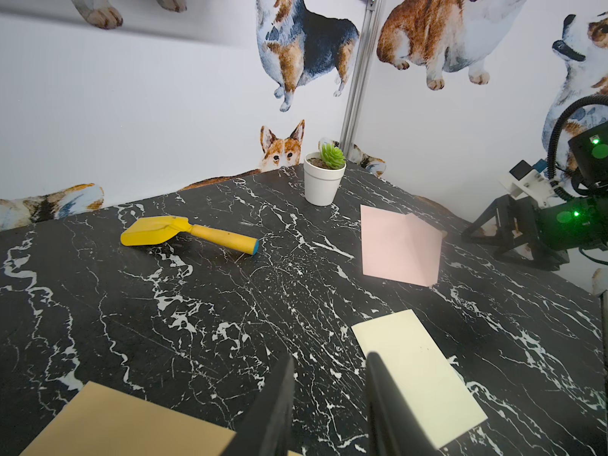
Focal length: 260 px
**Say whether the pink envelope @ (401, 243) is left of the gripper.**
no

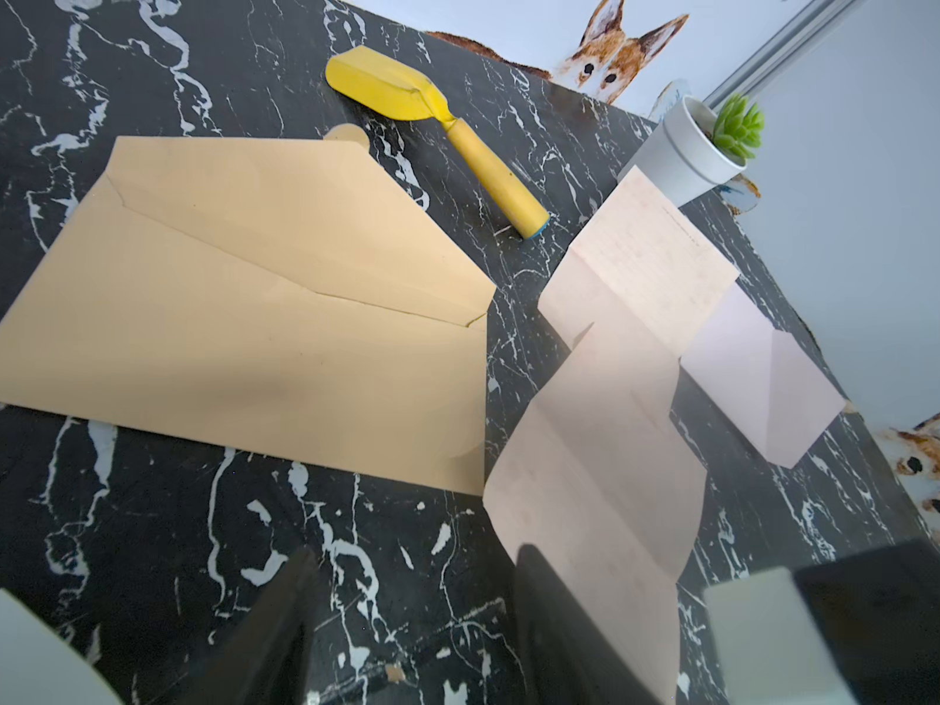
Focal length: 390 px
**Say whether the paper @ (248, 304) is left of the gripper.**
yes

